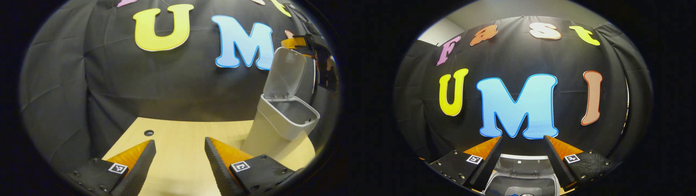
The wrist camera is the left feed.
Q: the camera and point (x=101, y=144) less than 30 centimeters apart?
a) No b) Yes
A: a
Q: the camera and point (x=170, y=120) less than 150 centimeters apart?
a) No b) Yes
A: b
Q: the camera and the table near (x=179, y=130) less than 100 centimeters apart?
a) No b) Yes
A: b
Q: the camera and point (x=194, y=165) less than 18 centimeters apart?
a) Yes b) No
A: b
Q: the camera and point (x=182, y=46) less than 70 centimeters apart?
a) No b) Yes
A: b
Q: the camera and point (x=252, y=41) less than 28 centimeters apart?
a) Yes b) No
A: b
